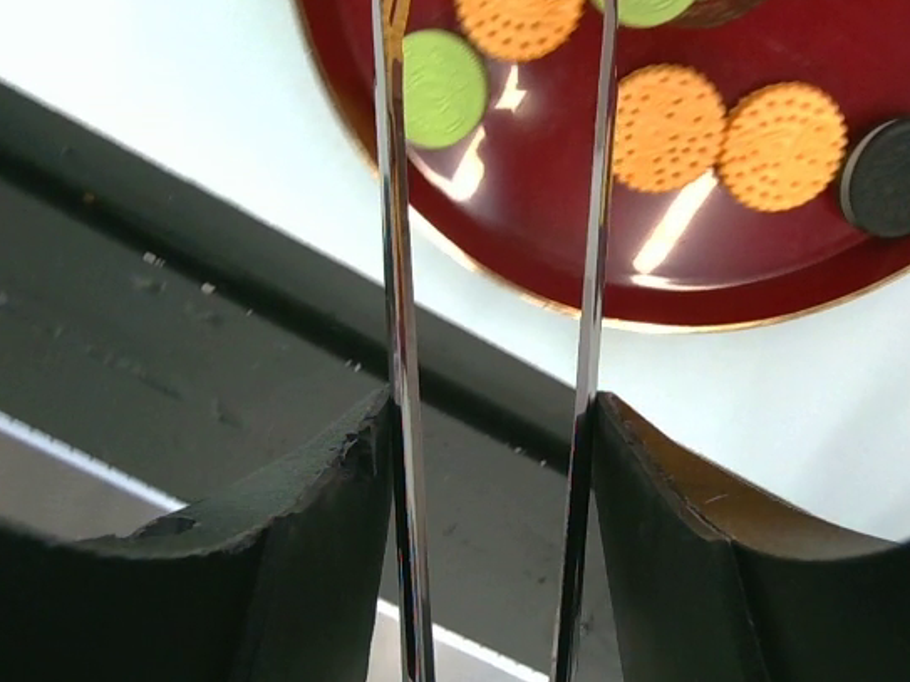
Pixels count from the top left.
Poking the plate @ <899, 17> so it moves away from the image's vertical centre line: left or right side? Answer: left
Would the plate @ <899, 17> be cut away before the middle if you cropped the photo bit by bit from its right side? Answer: yes
